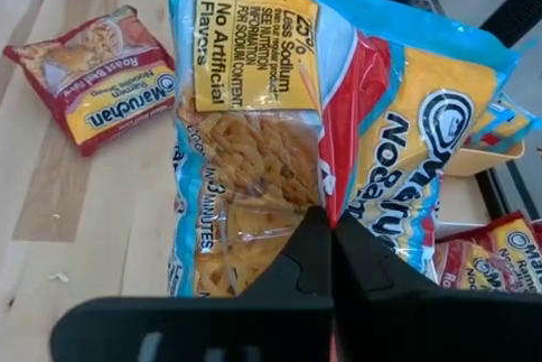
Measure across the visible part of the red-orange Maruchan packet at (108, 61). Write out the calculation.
Actual size ~ 12.5 cm
Endpoints: (48, 107), (147, 32)
Size in the image = sqrt((147 - 48)**2 + (107 - 32)**2) = 124 px
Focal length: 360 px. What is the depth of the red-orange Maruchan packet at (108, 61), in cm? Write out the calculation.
Depth = focal length * actual size / size in the image = 360 * 12.5 / 124 = 36.3 cm
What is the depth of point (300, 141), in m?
0.104
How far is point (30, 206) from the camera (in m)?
0.315
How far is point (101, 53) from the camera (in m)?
0.370
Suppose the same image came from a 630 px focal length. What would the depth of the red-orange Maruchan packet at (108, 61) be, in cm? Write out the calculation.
Depth = focal length * actual size / size in the image = 630 * 12.5 / 124 = 63.5 cm
